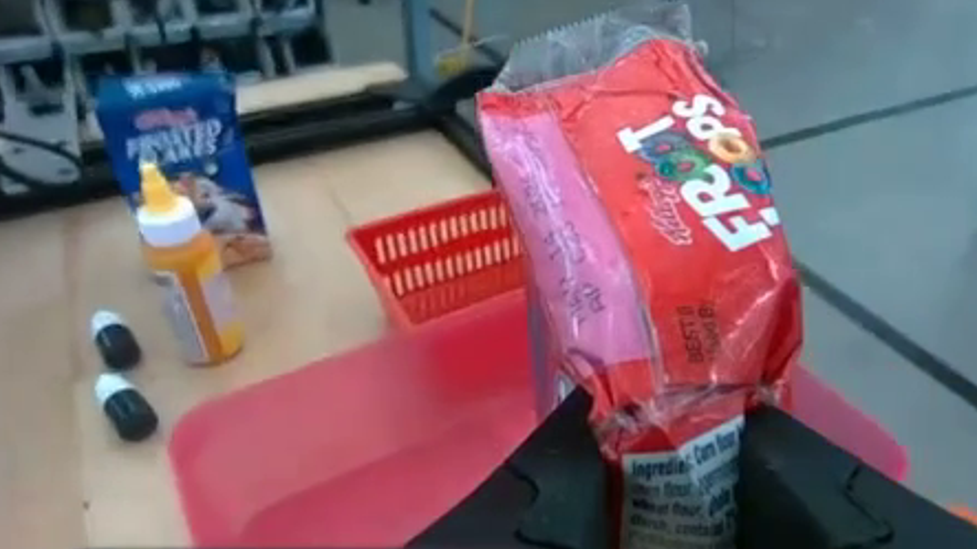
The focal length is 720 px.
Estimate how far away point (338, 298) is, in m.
0.462
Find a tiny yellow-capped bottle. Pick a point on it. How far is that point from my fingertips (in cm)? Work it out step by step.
Where the fingertips would meet: pixel (652, 402), depth ≈ 10.9 cm
Tiny yellow-capped bottle: pixel (179, 248), depth ≈ 36.4 cm
Ahead = object depth - fingertip depth = 36.4 - 10.9 = 25.5 cm
Right of the fingertips ≈ -21.7 cm
Down from the fingertips ≈ -3.6 cm
Straight-line distance = √(ahead² + right² + down²) = √(25.5² + (-21.7)² + (-3.6)²) = 33.7 cm
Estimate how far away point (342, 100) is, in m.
0.661
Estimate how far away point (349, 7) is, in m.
3.531
